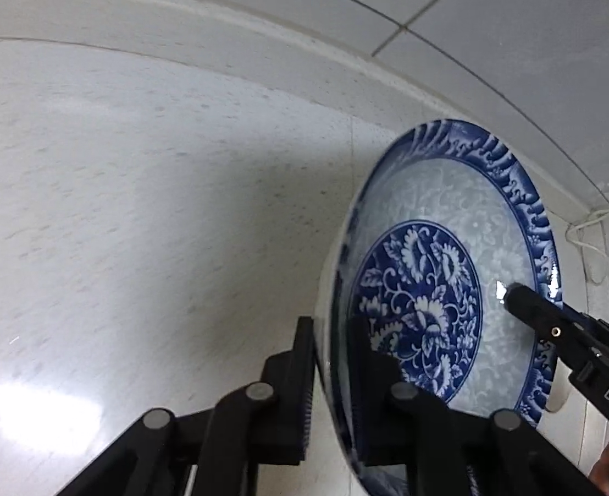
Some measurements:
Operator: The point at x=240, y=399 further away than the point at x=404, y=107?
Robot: No.
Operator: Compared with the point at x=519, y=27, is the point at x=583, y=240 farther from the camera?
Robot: Yes.
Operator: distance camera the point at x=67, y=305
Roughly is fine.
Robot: 6 inches.
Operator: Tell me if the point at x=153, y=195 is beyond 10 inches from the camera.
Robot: No.
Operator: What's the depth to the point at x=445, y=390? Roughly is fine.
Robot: 5 inches.
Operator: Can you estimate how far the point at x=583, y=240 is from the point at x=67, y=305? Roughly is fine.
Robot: 29 inches.
